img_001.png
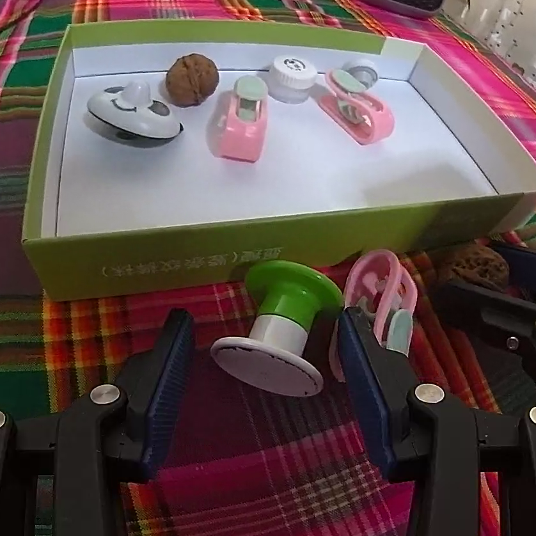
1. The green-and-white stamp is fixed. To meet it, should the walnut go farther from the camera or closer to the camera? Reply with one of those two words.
closer
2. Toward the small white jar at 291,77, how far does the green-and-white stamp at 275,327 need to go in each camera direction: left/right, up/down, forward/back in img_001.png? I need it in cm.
1.2 right, 10.7 up, 9.9 forward
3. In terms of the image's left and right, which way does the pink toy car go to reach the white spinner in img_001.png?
left
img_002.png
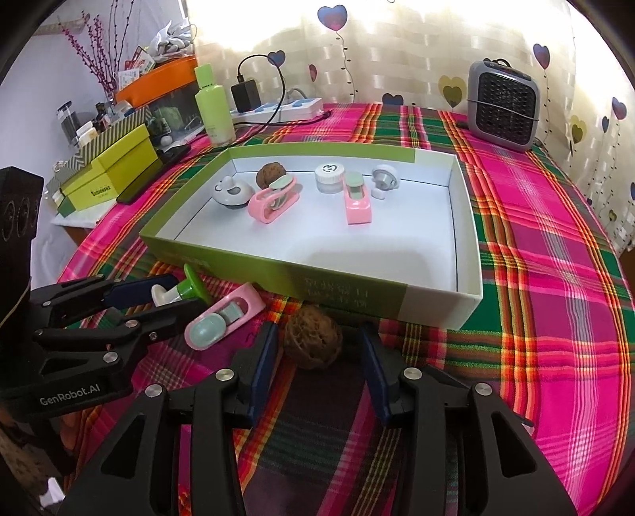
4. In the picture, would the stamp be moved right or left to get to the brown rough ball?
right
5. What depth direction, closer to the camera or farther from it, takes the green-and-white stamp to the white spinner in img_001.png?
farther
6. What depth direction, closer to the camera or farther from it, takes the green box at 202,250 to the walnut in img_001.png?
farther
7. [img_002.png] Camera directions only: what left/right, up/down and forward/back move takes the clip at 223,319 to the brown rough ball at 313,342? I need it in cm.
5.0 right, 0.4 down, 2.0 back
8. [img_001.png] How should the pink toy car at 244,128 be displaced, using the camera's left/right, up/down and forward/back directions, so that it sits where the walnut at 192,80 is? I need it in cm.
2.7 left, 3.0 up, 1.9 forward
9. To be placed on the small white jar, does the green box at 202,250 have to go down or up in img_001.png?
up
